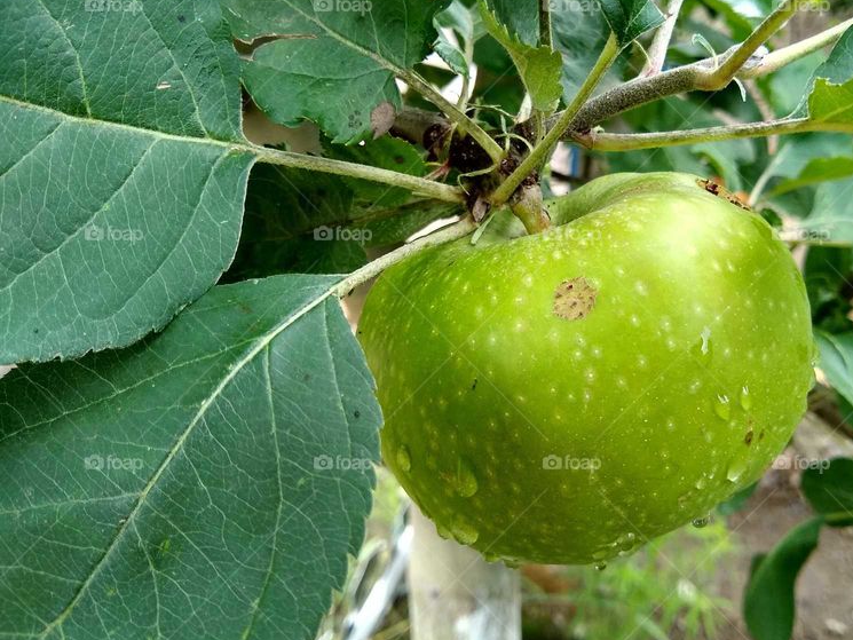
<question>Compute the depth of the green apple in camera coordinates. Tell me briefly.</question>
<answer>I'd say 15.9 cm.</answer>
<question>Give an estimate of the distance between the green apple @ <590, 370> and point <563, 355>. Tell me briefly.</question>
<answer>Approximately 0.4 cm.</answer>
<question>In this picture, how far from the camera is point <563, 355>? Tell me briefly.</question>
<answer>That's 15.9 cm.</answer>
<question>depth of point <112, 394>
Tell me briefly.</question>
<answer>Close to 15.5 cm.</answer>
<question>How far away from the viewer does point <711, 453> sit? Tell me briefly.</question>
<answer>It's roughly 16.9 cm from the lens.</answer>
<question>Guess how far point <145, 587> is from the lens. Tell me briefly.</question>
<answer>Estimated at 15.2 cm.</answer>
